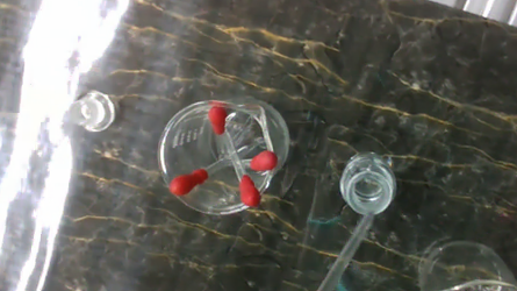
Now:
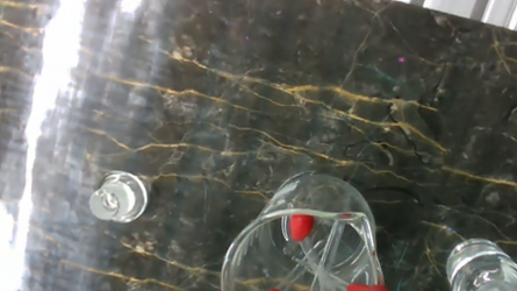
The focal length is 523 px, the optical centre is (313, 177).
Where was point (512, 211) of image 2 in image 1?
[394, 131]
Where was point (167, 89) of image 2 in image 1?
[132, 25]
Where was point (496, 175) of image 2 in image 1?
[382, 103]
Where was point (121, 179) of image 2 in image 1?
[95, 97]
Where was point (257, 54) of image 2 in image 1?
[202, 0]
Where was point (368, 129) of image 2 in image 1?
[287, 64]
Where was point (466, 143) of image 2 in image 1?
[360, 77]
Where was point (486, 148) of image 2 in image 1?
[375, 81]
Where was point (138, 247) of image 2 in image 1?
[106, 153]
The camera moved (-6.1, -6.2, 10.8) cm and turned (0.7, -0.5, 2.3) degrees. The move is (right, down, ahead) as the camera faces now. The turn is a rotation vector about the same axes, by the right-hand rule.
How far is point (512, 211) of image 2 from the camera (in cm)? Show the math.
Match in image 1: (394, 131)
Lens distortion: small
Without the rotation = (394, 131) rotated by (-0.7, 0.5, -2.3) degrees = (397, 134)
Parallax in x = 397 - 512 = -115 px
Pixels from centre = 397 - 313 = 84 px
Depth = (focal length · move right - pixels from centre · move ahead) / parallax = (523 · (-6.1) - 84 · 10.8) / (-115) = (-3190.3 - 907.2) / (-115) = -4097.5 / (-115) = 35.6 cm
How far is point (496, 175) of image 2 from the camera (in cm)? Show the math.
Match in image 1: (382, 103)
Lens distortion: small
Without the rotation = (382, 103) rotated by (-0.7, 0.5, -2.3) degrees = (384, 107)
Parallax in x = 384 - 496 = -112 px
Pixels from centre = 384 - 313 = 71 px
Depth = (focal length · move right - pixels from centre · move ahead) / parallax = (523 · (-6.1) - 71 · 10.8) / (-112) = (-3190.3 - 766.8) / (-112) = -3957.1 / (-112) = 35.3 cm
